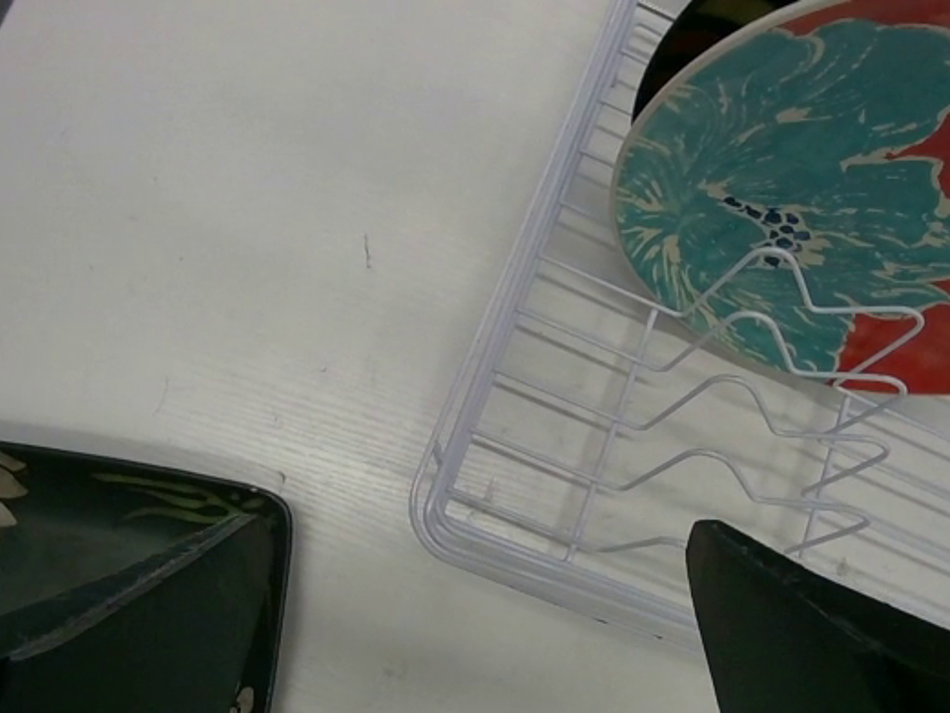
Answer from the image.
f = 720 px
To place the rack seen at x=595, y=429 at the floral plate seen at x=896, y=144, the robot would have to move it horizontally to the right in the image.
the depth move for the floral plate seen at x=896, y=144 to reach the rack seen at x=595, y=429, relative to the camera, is farther
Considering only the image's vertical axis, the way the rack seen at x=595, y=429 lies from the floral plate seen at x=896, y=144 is down.
